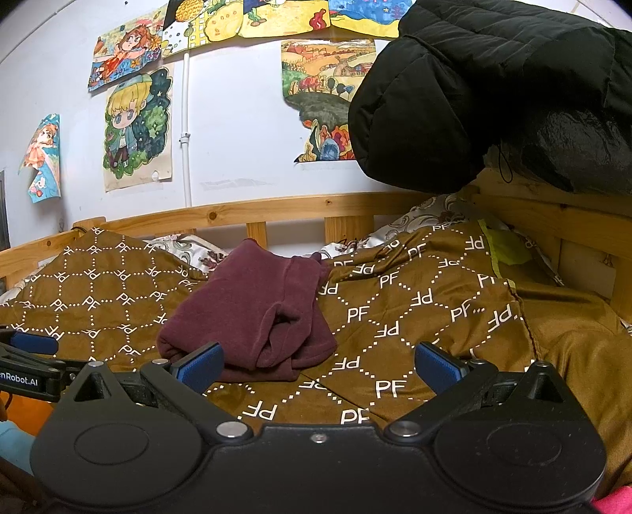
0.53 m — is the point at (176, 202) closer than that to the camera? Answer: no
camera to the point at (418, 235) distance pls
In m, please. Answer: 0.485 m
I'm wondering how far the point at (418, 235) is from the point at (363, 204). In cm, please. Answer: 22.8 cm
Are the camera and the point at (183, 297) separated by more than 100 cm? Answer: no
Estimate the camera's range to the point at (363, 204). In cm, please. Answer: 68.1 cm
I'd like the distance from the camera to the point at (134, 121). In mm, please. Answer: 661 mm
